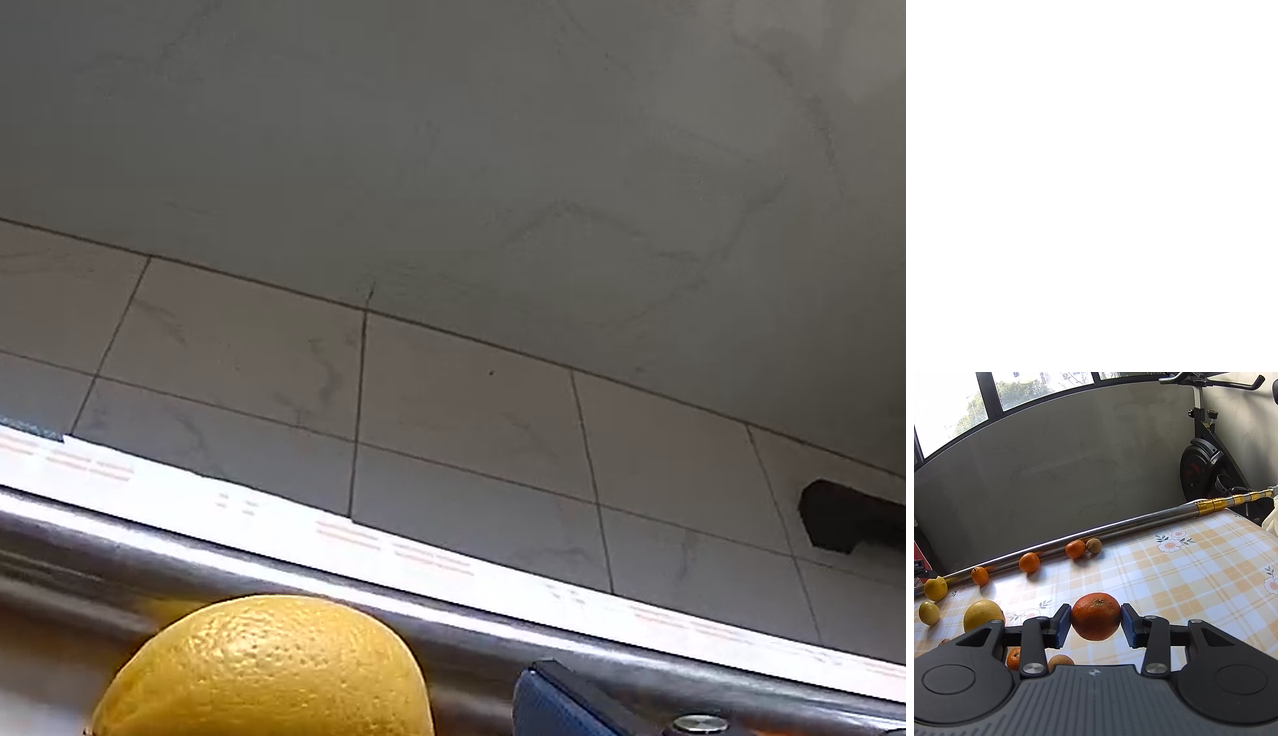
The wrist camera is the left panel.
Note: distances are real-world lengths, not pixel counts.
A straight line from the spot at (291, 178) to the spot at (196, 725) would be 1078 millimetres long.
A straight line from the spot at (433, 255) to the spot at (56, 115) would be 504 millimetres long.
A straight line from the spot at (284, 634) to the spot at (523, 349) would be 1155 millimetres long.
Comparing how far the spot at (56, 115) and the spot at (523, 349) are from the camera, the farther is the spot at (523, 349).
